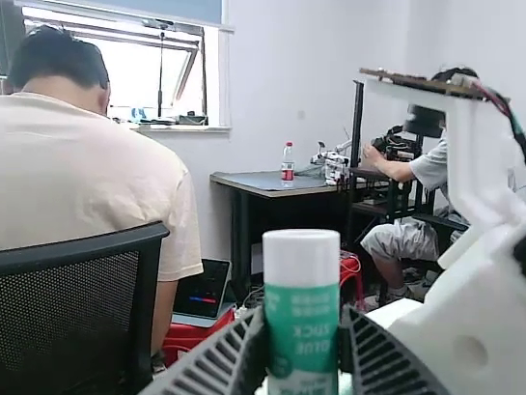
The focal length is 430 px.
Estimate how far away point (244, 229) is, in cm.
222.5
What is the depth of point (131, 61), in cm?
203.8
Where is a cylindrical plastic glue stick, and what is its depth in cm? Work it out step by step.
Pixel: (301, 358)
Opposite edges: (268, 346), (336, 346)
Size in pixels = 336 - 268 = 68 px
Physical size ≈ 1.8 cm
Depth = focal length · physical size / size in pixels = 430 · 1.8 / 68 = 11.4 cm
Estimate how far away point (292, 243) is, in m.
0.108
